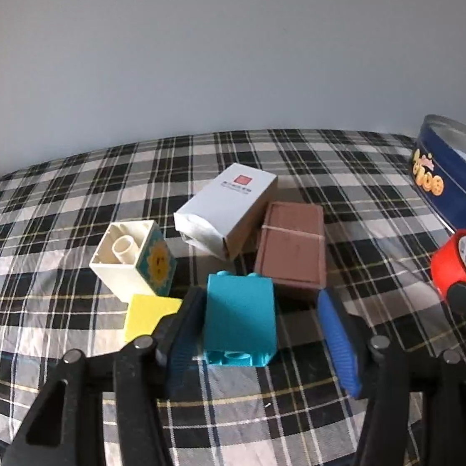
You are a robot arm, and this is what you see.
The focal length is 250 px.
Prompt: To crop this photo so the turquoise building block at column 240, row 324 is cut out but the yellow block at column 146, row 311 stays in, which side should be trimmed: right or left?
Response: right

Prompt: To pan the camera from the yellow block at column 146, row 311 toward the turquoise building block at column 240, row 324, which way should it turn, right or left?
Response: right

